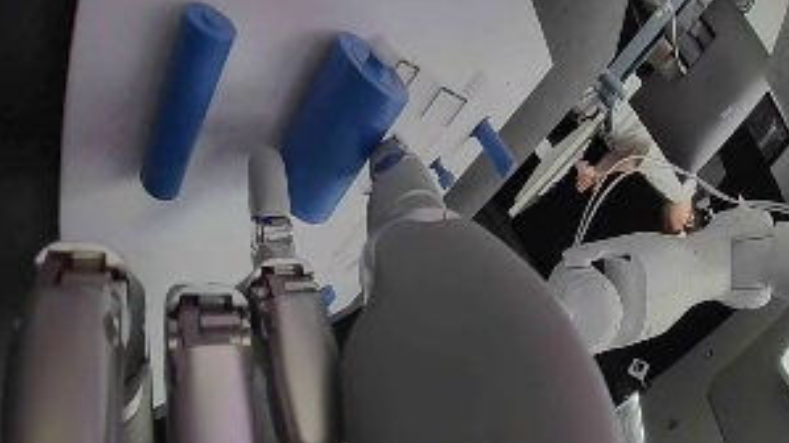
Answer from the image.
How far from the camera would you say the thinner blue rod is?
A. 37 mm B. 56 mm C. 83 mm D. 25 mm
Answer: C.
Quick question, how long is the thinner blue rod?
A. 49 mm B. 76 mm C. 32 mm
Answer: A.
